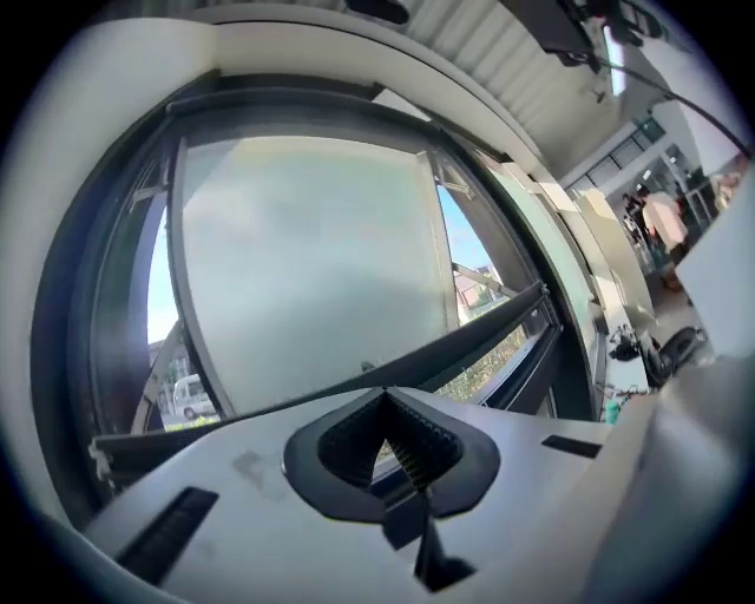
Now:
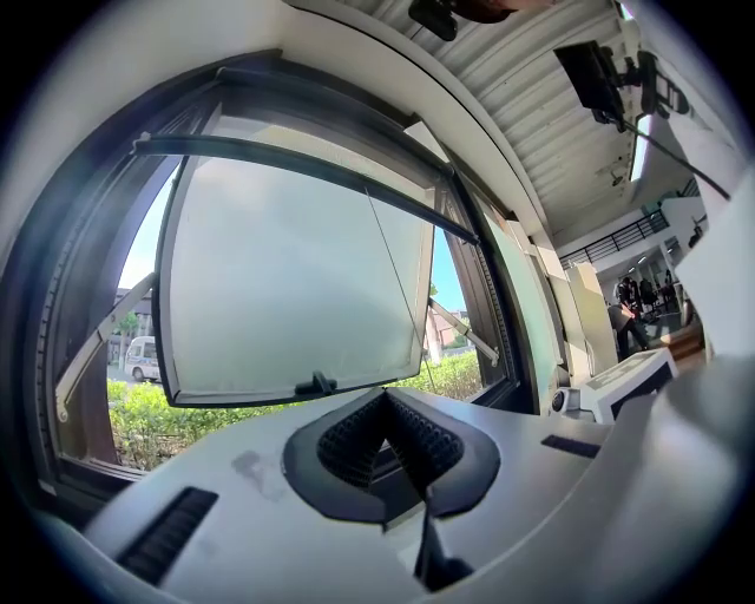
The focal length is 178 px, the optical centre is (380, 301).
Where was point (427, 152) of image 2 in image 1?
[406, 116]
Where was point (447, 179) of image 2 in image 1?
[434, 138]
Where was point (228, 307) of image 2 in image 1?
[260, 329]
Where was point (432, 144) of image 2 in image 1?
[407, 107]
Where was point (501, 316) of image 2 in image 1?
[530, 262]
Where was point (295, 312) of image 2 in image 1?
[326, 313]
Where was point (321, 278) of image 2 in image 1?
[341, 273]
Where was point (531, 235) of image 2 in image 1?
[530, 172]
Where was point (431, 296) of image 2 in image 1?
[453, 260]
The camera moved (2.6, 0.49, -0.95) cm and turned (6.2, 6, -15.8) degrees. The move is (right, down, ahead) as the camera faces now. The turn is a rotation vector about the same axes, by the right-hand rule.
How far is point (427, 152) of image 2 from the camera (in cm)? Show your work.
Same point in image 1: (406, 116)
Lens distortion: too large to triangulate
Depth by eye ≈ 51.4 cm
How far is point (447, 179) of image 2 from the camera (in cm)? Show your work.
Same point in image 1: (434, 138)
Lens distortion: too large to triangulate
Depth by eye ≈ 59.3 cm
